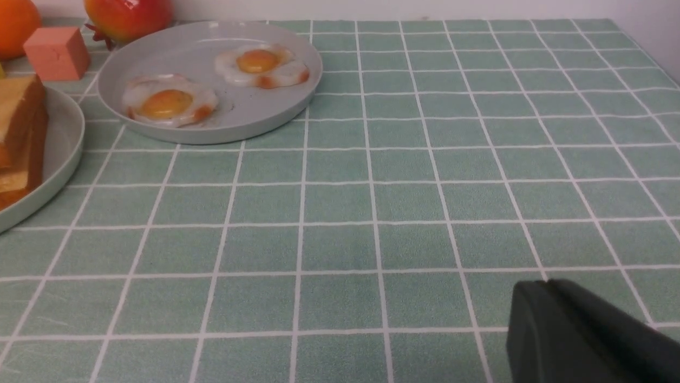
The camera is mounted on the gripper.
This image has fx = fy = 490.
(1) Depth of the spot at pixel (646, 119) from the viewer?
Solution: Around 39.5 centimeters.
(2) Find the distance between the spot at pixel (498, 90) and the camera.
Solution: 43.2 centimeters from the camera.
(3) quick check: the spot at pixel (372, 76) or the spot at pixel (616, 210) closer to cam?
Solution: The spot at pixel (616, 210) is the nearer one.
